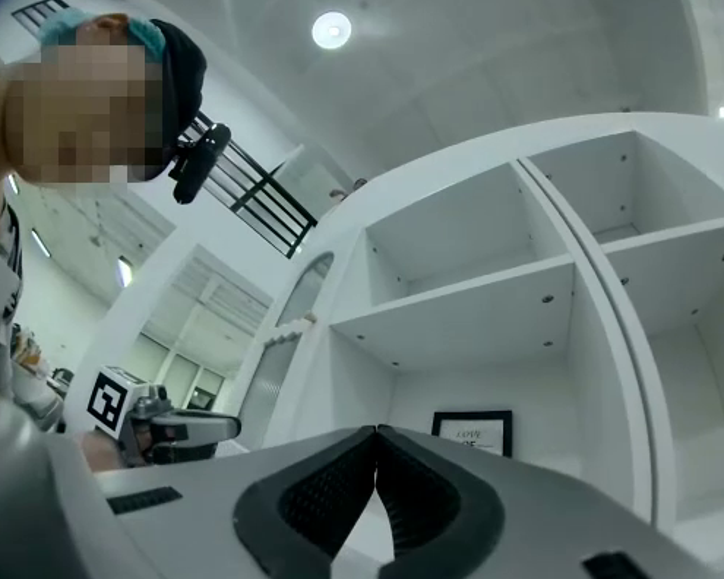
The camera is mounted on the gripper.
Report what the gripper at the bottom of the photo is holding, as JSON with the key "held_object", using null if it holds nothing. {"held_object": null}
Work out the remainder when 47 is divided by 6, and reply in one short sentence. The remainder is 5.
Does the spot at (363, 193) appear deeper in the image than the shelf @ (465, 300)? Yes
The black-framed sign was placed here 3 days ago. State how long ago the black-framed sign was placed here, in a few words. 3 days ago
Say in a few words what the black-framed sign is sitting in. The white shelving unit
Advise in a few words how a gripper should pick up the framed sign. Grip the frame's edge gently
